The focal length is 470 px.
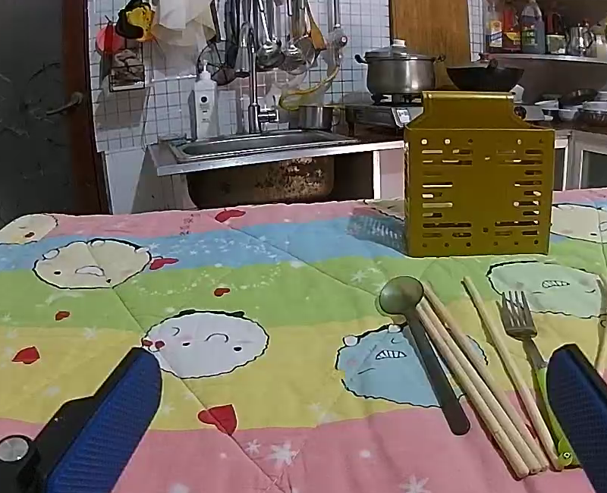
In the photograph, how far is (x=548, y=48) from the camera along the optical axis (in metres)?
1.896

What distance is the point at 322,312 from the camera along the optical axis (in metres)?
0.369

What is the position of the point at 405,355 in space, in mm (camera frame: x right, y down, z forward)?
(67, 73, 301)

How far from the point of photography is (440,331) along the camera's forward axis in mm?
315

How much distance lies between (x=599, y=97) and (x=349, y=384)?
7.532ft

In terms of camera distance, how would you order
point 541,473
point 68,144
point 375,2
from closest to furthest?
point 541,473 < point 68,144 < point 375,2

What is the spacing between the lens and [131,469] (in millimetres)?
210

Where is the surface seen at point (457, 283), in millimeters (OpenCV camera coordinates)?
(133, 33, 389)

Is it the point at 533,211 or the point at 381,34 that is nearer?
the point at 533,211

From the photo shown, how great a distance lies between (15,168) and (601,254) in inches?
71.61

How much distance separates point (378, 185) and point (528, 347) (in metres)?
1.122

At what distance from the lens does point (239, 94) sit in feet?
5.546

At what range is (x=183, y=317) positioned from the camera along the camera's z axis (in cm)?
37.0

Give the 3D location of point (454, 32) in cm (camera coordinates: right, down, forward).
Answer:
(68.8, -99.9, 194.4)

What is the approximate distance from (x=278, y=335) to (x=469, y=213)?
0.781ft

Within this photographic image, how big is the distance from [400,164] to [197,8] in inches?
34.32

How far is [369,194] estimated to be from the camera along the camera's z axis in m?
1.397

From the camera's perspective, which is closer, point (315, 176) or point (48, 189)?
point (315, 176)

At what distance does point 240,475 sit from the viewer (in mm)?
209

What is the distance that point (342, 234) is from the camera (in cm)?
52.6

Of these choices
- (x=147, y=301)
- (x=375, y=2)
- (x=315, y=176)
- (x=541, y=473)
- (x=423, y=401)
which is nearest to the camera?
(x=541, y=473)

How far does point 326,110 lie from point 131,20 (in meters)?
0.799
